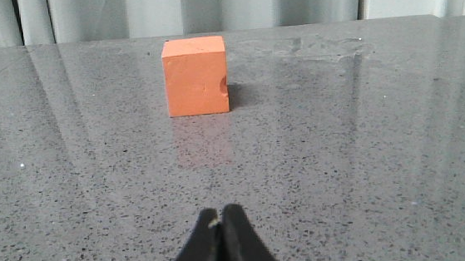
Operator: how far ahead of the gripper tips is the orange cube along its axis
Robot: 0.278 m.
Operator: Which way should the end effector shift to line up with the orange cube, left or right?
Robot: Left.
